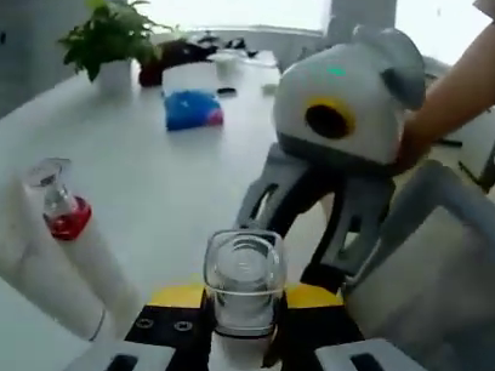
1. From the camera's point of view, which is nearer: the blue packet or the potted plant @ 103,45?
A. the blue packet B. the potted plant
A
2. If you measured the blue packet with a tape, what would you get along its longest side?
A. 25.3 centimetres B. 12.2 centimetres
B
